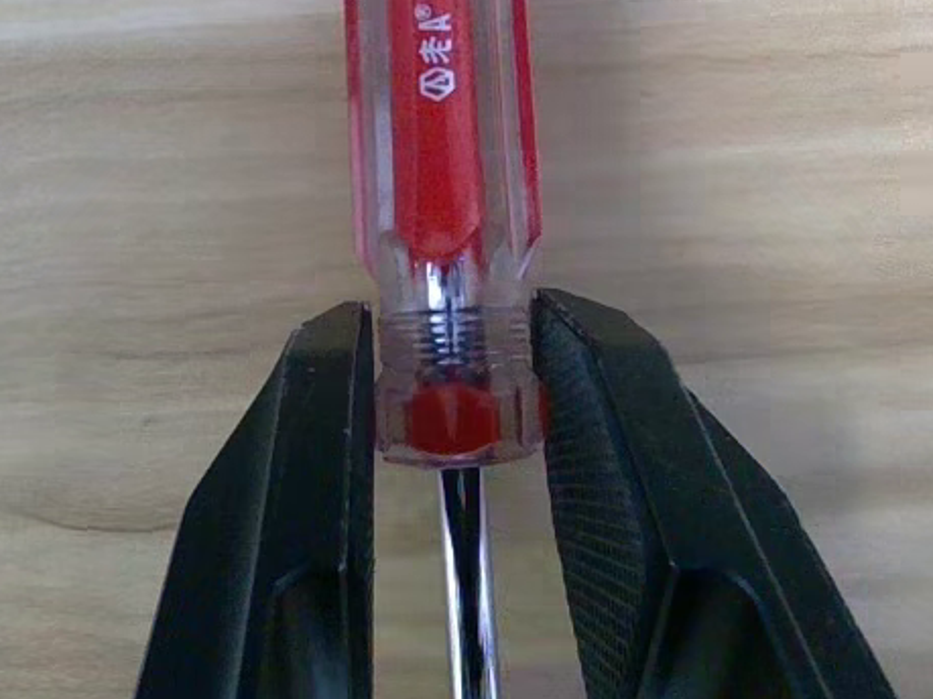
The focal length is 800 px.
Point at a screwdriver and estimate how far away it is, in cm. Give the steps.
Location: (442, 100)
Edge pixels: (357, 251), (536, 243)
Apparent size = sqrt((536 - 357)^2 + (251 - 243)^2) = 179 px
Real size ≈ 2.1 cm
Depth = focal length * real size / apparent size = 800 * 2.1 / 179 = 9.4 cm
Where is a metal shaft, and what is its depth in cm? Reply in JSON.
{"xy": [468, 567], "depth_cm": 9.2}
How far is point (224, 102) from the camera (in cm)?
11.3
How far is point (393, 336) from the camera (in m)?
0.094
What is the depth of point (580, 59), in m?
0.108
